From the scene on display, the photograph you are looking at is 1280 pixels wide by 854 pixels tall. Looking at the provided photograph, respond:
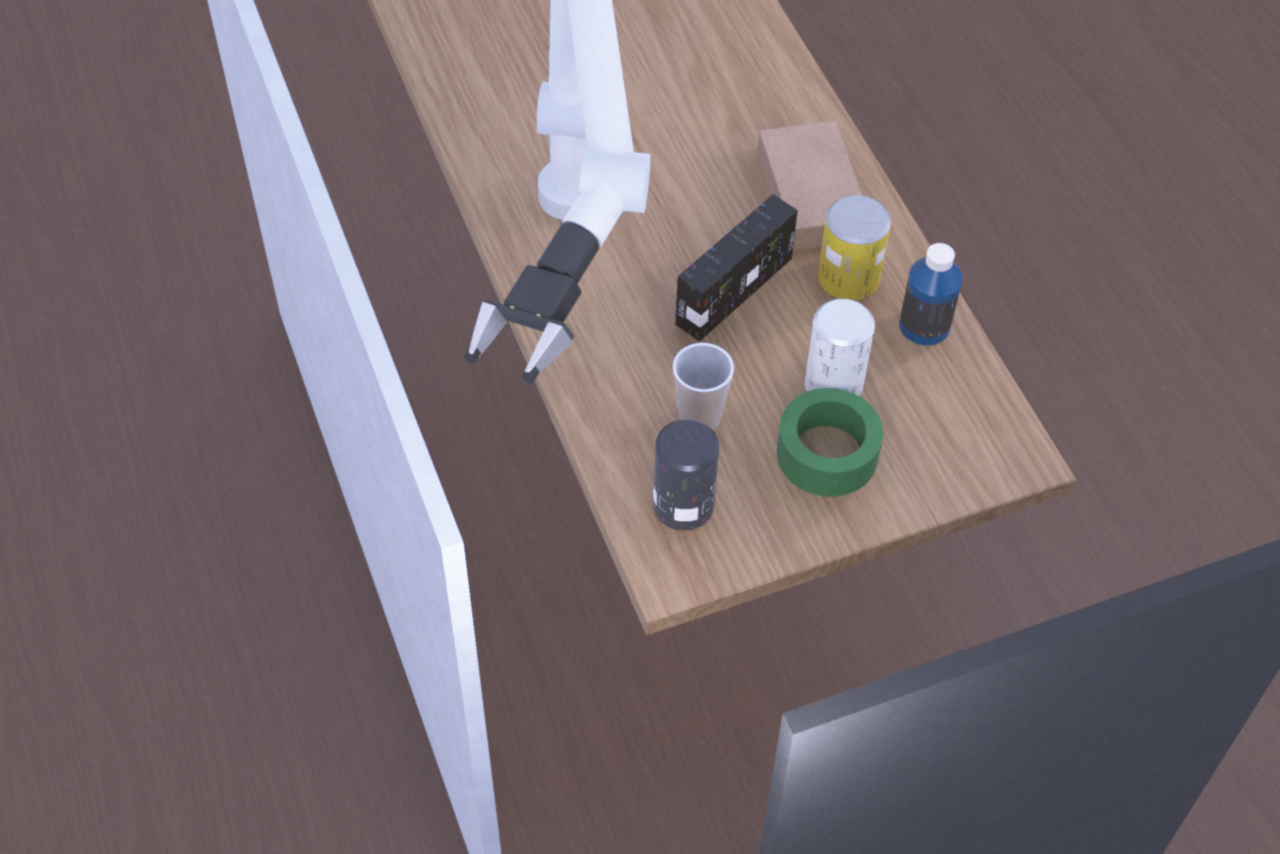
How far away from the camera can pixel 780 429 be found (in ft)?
6.577

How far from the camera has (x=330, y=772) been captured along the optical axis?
2541mm

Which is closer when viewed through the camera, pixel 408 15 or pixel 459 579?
pixel 459 579

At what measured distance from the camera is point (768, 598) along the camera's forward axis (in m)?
2.710

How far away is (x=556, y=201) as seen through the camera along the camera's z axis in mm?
2213

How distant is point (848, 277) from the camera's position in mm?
2132

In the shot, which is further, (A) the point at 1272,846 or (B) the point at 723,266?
(A) the point at 1272,846

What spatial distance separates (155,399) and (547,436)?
622mm

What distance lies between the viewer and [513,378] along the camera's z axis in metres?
2.936

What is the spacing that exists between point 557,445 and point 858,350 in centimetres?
94.8

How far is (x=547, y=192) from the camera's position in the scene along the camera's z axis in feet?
7.275

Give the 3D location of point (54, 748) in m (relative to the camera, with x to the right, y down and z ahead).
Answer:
(-0.811, 0.445, 2.557)

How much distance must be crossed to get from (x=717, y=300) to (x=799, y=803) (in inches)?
28.07

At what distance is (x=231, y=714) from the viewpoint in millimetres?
2590

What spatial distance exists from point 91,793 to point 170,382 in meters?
0.699

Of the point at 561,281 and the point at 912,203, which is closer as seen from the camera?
the point at 561,281

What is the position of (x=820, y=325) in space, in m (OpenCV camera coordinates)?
(0.195, -0.110, 1.994)
